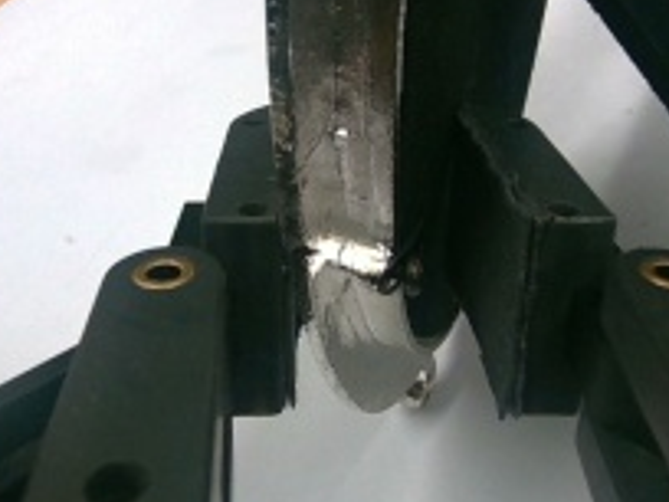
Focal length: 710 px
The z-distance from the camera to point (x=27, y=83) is 29 centimetres.
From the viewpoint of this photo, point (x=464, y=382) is 18 centimetres away.
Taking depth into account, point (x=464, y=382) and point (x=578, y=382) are 9 centimetres apart.
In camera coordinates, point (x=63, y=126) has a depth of 27 centimetres.
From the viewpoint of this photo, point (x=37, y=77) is 29 centimetres away.
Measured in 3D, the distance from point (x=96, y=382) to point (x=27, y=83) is 27 centimetres.
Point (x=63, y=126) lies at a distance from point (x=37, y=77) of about 4 centimetres.
